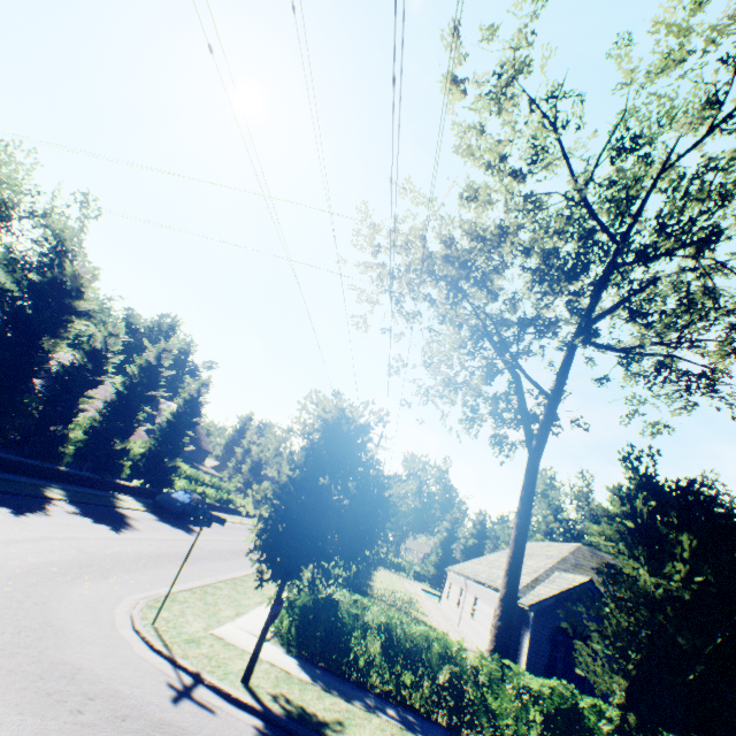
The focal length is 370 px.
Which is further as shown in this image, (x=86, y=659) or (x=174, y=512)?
(x=174, y=512)

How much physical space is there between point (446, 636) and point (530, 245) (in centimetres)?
1429

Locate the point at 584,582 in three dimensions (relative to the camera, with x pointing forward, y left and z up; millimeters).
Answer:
(17328, -10207, -10099)

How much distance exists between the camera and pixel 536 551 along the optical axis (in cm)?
2717

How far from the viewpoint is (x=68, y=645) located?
634 centimetres

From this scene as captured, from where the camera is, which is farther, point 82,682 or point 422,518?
point 422,518

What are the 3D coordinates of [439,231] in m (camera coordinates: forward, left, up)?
(15.36, -3.00, 5.69)

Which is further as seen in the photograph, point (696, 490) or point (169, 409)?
point (169, 409)

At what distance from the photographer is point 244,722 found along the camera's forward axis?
6.25m

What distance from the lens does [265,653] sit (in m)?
8.98

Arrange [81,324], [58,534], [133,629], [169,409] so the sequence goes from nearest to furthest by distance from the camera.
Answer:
[133,629] < [58,534] < [81,324] < [169,409]

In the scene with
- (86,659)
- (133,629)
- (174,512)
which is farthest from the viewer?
(174,512)

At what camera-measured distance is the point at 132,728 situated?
16.8 feet

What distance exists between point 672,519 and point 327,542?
7455 mm

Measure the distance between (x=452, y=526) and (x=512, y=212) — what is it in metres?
57.6

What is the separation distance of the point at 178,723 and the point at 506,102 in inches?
693

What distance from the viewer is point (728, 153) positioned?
12.3m

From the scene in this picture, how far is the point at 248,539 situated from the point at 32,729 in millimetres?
4183

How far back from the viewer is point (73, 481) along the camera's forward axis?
829 inches

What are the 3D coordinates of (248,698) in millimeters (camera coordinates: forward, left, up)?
(6777, 2192, -6089)

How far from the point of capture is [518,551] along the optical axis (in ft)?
43.3

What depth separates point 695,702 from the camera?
6.38m

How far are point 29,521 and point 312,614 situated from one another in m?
9.78
